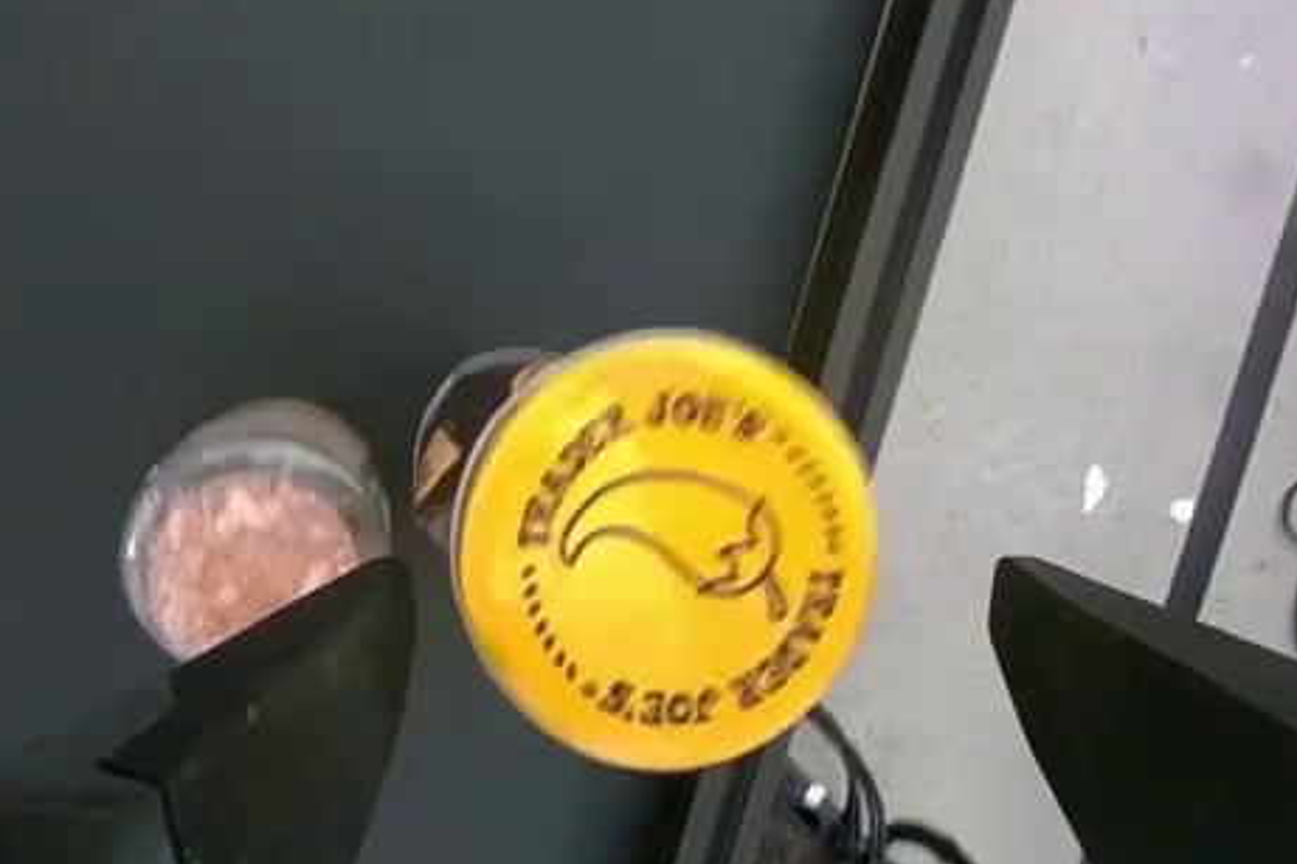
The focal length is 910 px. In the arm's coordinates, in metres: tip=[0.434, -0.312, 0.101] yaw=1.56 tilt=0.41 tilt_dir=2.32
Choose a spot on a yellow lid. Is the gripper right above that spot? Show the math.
Yellow lid: at (668, 516)
Going straight down, the gripper lands at: (699, 588)
Gap right in the picture ≈ -0.006 m
Gap up in the picture ≈ 0.010 m
Picture right, in the arm's axes = (cos(yaw), sin(yaw)) = (cos(1.56), sin(1.56)) = (0.011, 1.000)
Picture up, in the arm's axes = (-sin(yaw), cos(yaw)) = (-1.000, 0.011)
Move = gap right · picture right + gap up · picture up = -0.006 · (0.011, 1.000) + 0.010 · (-1.000, 0.011) = (-0.010, -0.006) m
Goal = tip + move = (0.434, -0.312) + (-0.010, -0.006) = (0.424, -0.318) m
Distance to move = √((-0.010)² + (-0.006)²) = 0.012 m
Lined up (within 0.02 m)? 0.012 < 0.02, so yes
